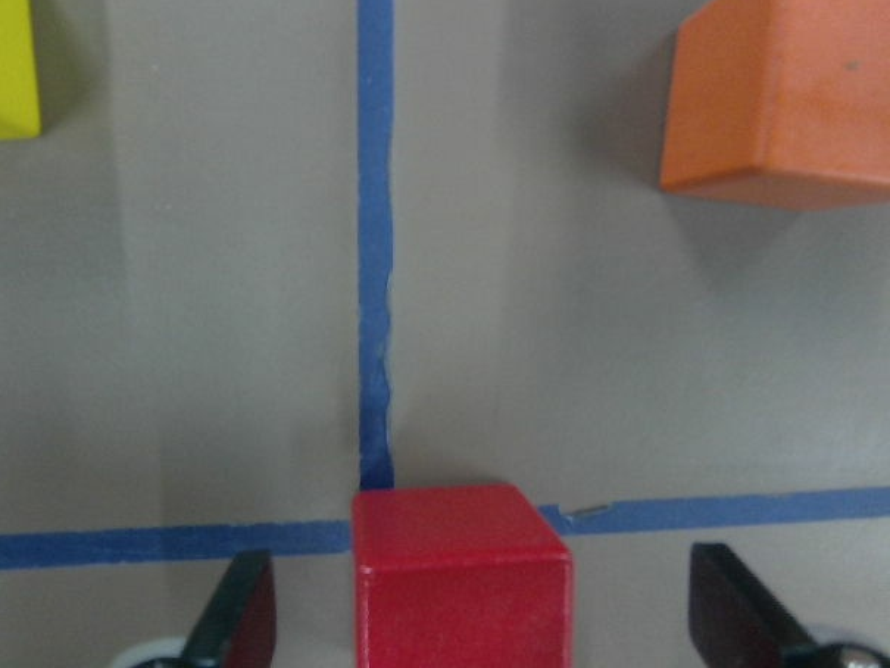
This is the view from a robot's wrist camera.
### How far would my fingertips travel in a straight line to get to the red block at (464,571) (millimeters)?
9 mm

